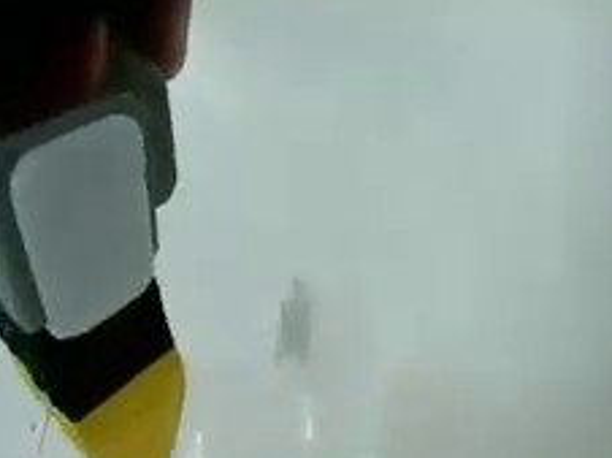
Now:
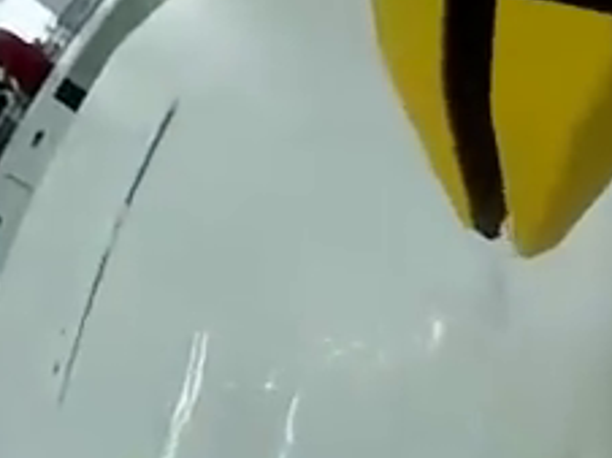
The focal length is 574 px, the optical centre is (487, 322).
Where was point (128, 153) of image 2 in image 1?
hidden
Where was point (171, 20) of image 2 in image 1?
hidden
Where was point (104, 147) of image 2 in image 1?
hidden
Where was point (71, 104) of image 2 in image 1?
hidden
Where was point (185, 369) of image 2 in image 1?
hidden
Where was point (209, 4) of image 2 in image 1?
hidden
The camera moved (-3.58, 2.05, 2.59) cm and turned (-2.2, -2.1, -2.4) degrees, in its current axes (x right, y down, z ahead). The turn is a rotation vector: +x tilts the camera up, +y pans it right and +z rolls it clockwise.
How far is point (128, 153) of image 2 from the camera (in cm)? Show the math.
Same point in image 1: hidden, so can't triangulate
Depth by eye ≈ 51.2 cm
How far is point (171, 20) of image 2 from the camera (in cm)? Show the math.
Same point in image 1: hidden, so can't triangulate
Depth by eye ≈ 73.8 cm
